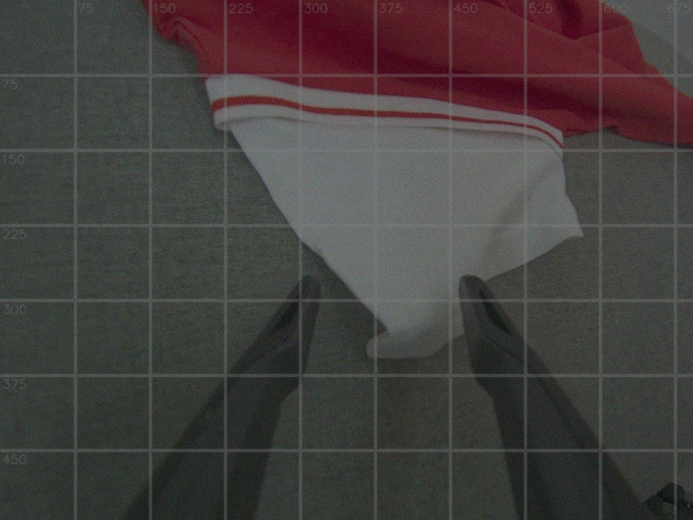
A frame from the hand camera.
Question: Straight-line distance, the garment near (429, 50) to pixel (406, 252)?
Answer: 9.1 centimetres

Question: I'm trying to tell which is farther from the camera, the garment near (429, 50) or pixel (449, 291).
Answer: the garment near (429, 50)

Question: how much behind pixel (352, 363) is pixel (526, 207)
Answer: 2.9 centimetres

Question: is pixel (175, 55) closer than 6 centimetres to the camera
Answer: no

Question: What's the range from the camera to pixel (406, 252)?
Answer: 11.7 centimetres

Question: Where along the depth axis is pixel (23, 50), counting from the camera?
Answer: 12.1 centimetres

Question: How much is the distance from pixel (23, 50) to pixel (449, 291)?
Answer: 16.4 centimetres

